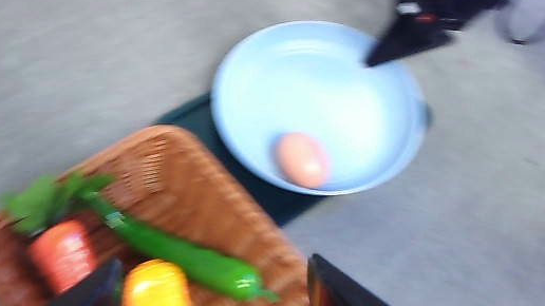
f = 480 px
- What is the distance between the camera and the pinkish egg?
- 453 millimeters
- Jaw opening for the pinkish egg?
- 43 millimeters
